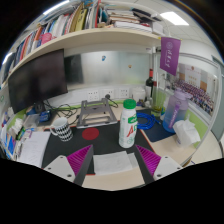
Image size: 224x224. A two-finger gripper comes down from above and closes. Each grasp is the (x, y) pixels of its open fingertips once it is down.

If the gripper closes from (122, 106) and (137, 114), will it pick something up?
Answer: Yes

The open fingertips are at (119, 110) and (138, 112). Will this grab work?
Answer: Yes

